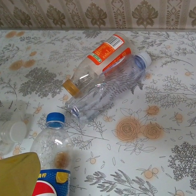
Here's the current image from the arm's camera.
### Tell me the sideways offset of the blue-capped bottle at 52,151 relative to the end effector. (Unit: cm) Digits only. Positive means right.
-9.9

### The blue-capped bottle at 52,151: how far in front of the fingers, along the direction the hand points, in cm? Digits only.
11.7

